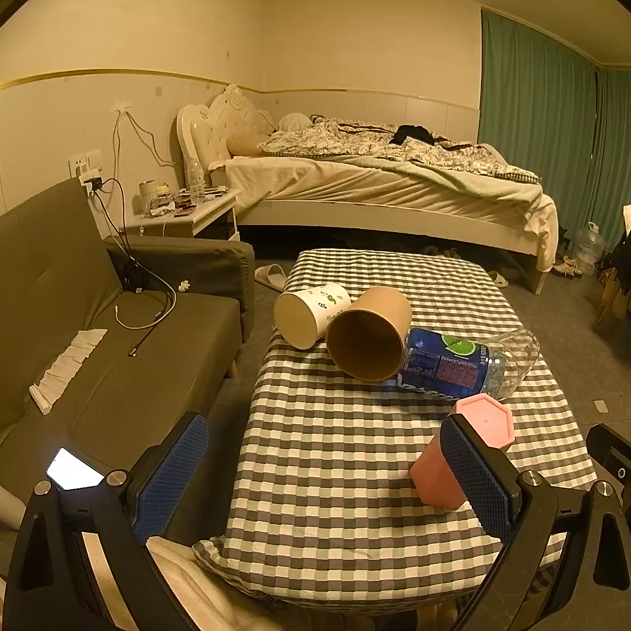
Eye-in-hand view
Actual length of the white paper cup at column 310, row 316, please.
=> 0.090 metres
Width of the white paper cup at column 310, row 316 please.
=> 0.060 metres
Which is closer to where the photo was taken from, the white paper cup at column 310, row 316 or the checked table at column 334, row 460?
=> The checked table
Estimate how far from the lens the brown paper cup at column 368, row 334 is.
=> 0.361 metres
